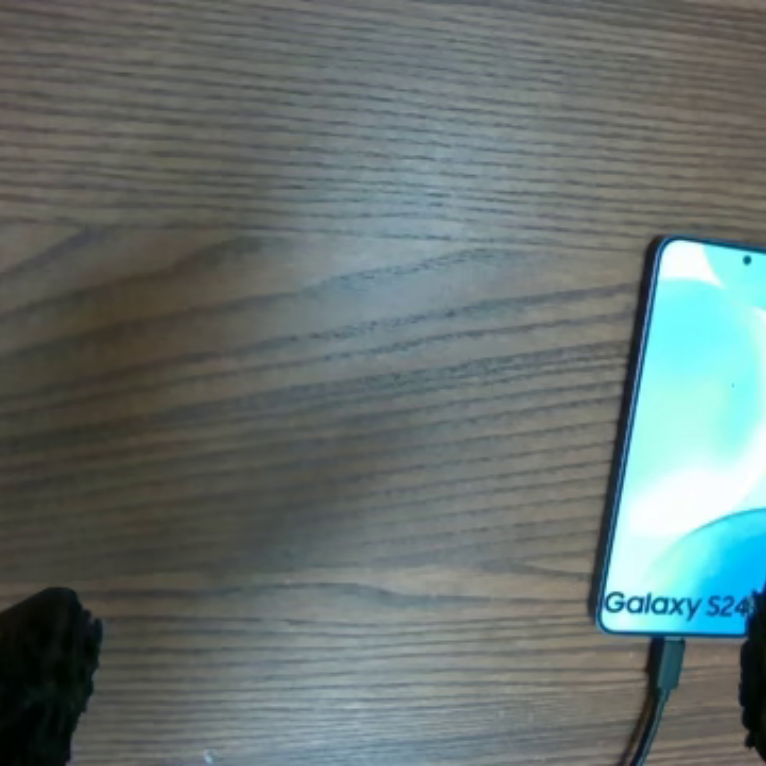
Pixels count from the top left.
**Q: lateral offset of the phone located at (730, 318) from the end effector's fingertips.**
The off-center distance of the phone located at (730, 318) from the gripper centerline is 117 millimeters right.

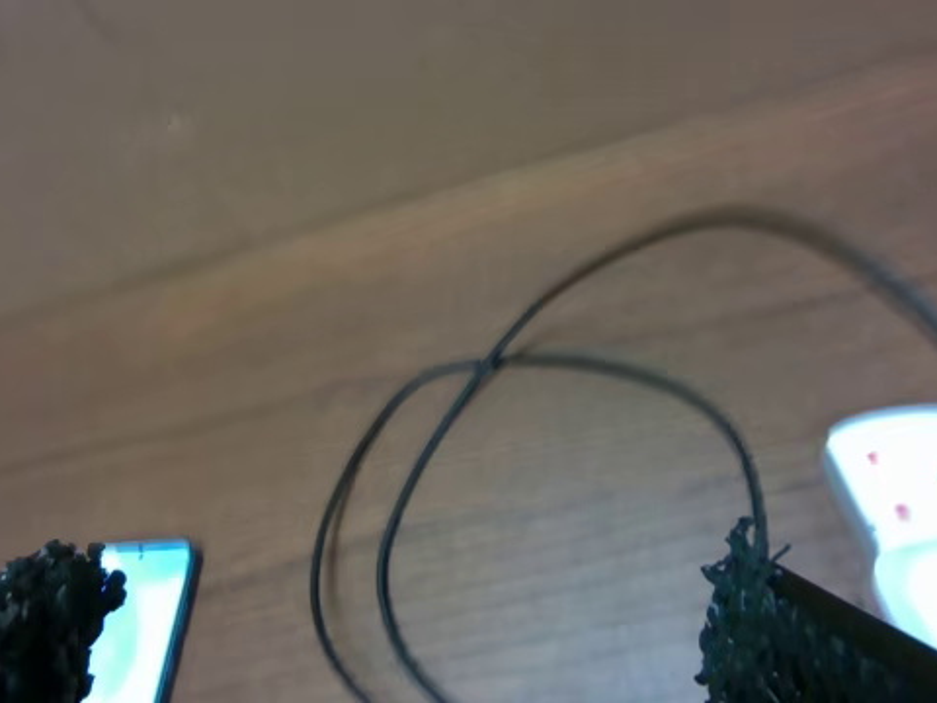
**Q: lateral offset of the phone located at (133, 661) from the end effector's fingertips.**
The off-center distance of the phone located at (133, 661) from the gripper centerline is 146 millimeters left.

